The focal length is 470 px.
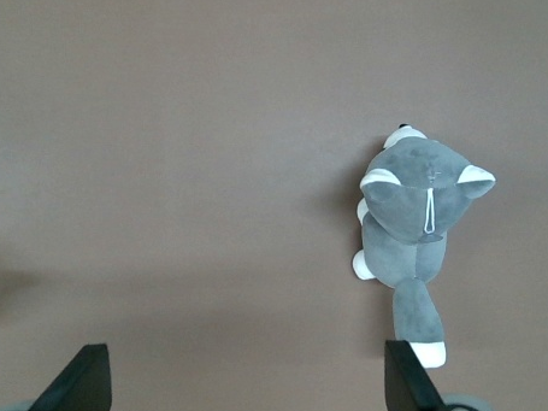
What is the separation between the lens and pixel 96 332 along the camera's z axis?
2.083 ft

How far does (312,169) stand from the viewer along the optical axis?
0.63 meters

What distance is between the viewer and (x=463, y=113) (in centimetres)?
62.5

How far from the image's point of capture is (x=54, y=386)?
0.410ft

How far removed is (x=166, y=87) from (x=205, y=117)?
0.07 metres

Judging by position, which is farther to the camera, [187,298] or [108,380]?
[187,298]

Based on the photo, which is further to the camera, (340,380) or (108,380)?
(340,380)

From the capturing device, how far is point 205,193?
63.0 cm

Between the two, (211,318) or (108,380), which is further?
(211,318)

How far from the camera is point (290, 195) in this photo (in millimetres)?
629

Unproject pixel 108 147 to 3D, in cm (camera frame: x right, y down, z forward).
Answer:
(-22.3, -7.9, 62.9)

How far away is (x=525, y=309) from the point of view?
2.065 feet

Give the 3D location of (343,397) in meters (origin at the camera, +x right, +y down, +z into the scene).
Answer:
(0.094, 0.255, 0.635)

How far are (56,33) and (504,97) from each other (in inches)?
24.42

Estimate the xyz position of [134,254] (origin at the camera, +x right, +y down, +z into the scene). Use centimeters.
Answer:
(-18.8, 6.6, 63.2)

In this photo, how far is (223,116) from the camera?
627mm

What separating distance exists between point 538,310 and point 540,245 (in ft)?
0.29

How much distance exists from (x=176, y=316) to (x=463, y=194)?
394 millimetres

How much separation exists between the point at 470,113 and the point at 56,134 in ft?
1.85

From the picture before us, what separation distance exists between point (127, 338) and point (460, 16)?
630 mm

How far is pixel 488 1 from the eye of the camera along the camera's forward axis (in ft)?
2.04
